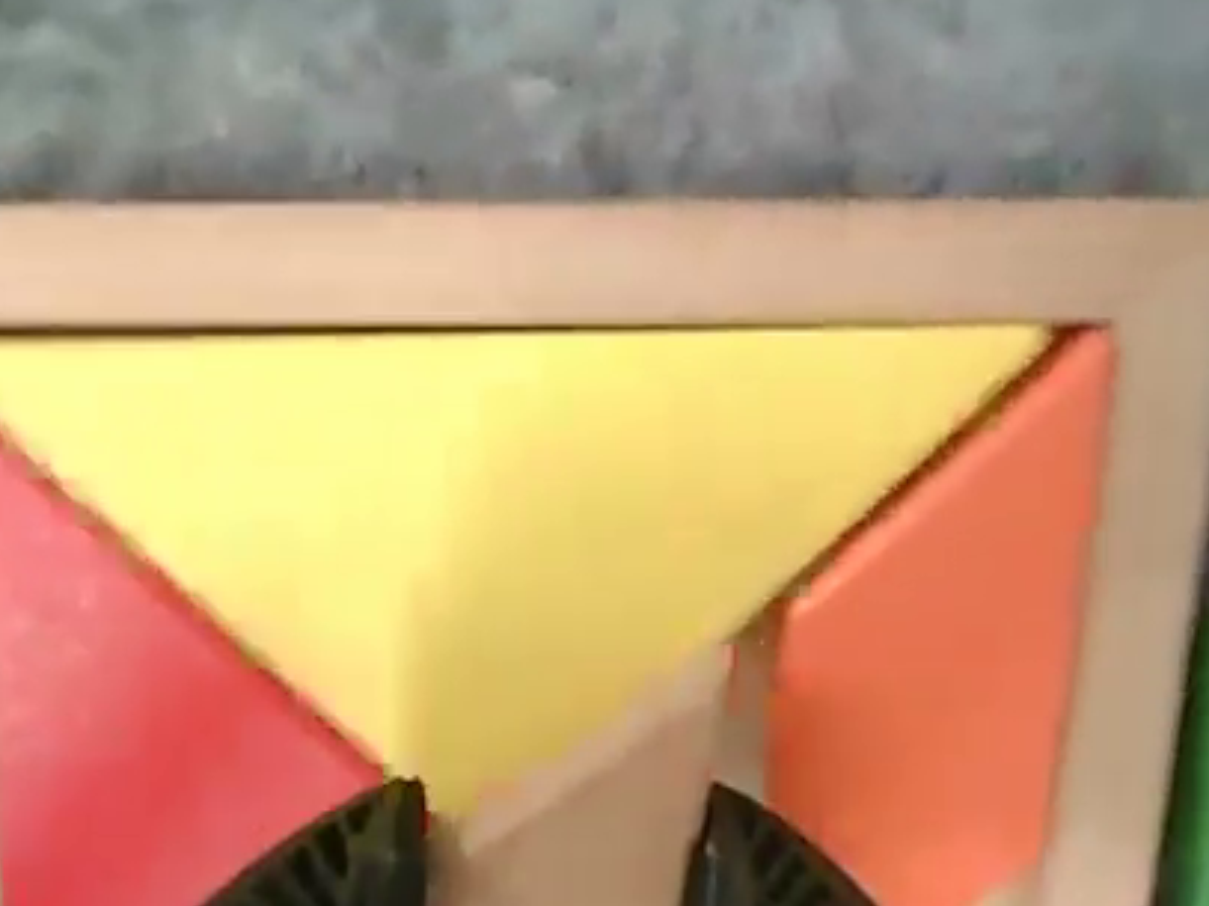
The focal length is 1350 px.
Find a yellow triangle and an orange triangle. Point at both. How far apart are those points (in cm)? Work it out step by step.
Yellow triangle: pixel (485, 503), depth ≈ 12.1 cm
Orange triangle: pixel (931, 678), depth ≈ 12.3 cm
Gap in the image plane ≈ 4.3 cm
Depth gap = 12.3 − 12.1 = 0.2 cm
Distance = √(gap in the image plane² + depth gap²) = √(4.3² + 0.2²) = 4.3 cm
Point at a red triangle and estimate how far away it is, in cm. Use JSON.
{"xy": [99, 714], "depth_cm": 13.0}
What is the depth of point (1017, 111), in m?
0.12
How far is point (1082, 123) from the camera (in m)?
0.12
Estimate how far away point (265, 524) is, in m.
0.12
